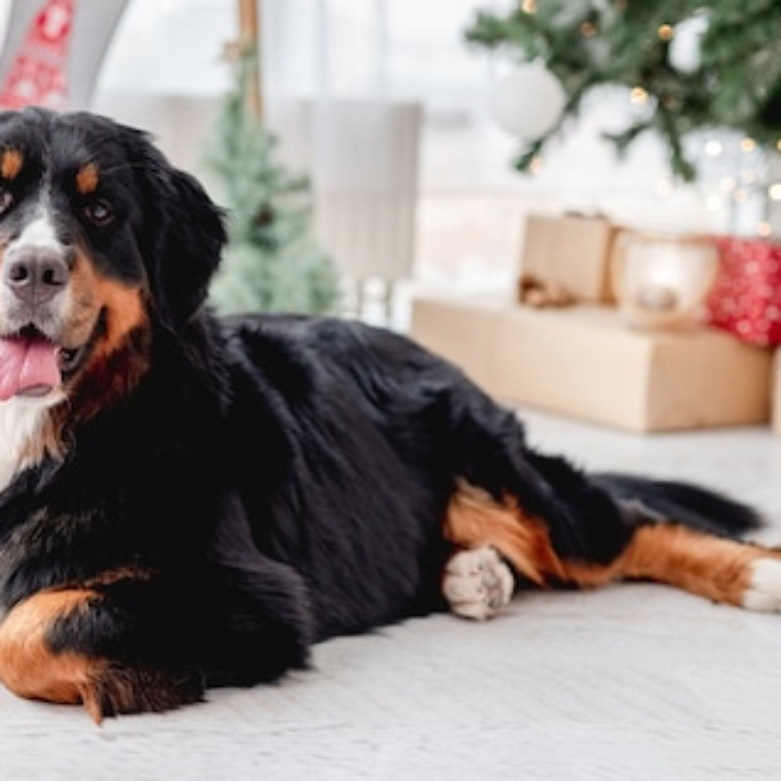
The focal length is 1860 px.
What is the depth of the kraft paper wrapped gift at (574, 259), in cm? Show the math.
Endpoints: (519, 259), (611, 259)
Real span ≈ 23.0 cm
Span in the image = 611 - 519 = 92 px
Depth = focal length * real span / span in the image = 1860 * 23.0 / 92 = 465.0 cm
